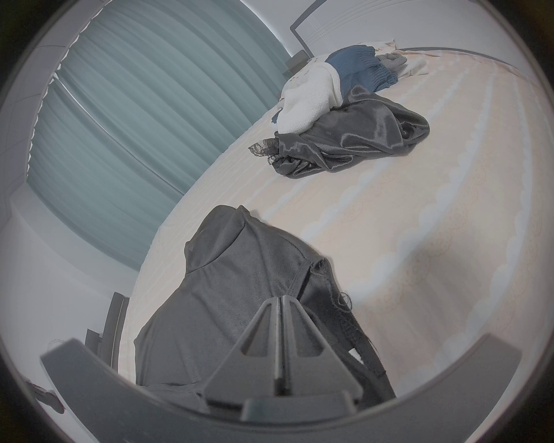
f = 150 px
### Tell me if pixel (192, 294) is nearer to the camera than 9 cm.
no

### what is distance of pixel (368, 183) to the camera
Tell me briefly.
Roughly 14.3 cm from the viewpoint.

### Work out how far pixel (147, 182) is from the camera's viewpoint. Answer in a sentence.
It's about 118.2 cm away.

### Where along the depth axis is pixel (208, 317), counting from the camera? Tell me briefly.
Roughly 16.3 cm from the viewpoint.

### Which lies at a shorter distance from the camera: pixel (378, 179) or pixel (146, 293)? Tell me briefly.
Should be pixel (378, 179).

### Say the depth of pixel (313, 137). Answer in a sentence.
I'd estimate 19.5 cm.

